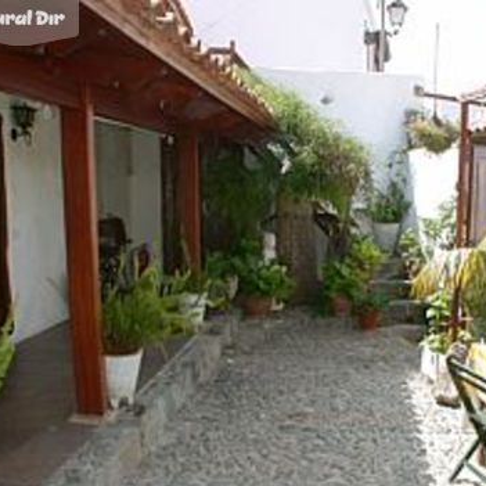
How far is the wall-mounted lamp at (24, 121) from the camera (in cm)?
626.2
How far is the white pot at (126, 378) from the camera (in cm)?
466.0
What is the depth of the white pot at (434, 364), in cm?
681.4
